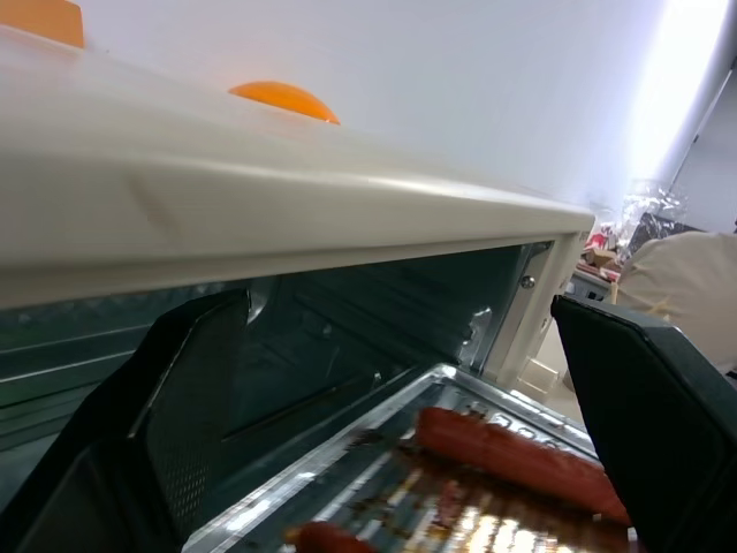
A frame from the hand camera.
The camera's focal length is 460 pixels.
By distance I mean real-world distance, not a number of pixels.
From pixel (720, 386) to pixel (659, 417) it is 0.9 centimetres.
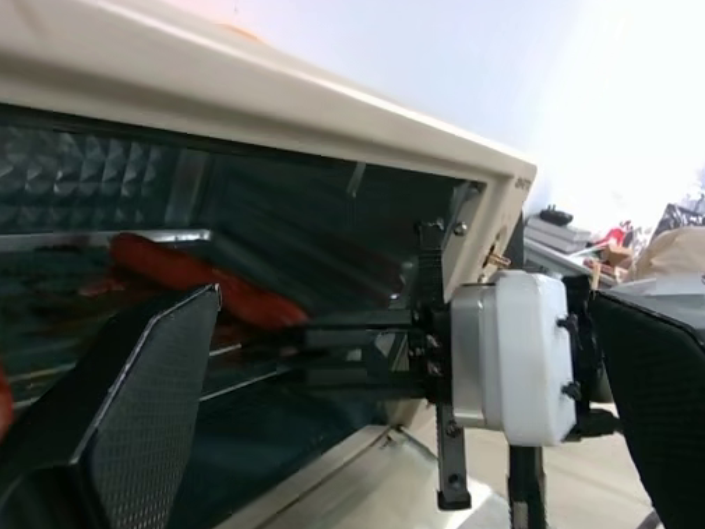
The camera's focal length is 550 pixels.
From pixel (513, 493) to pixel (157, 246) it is 26.0 centimetres.
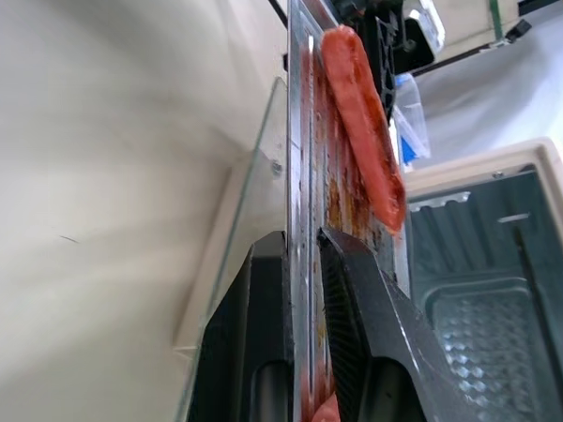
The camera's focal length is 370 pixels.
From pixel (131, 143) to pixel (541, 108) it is 98.8 centimetres.
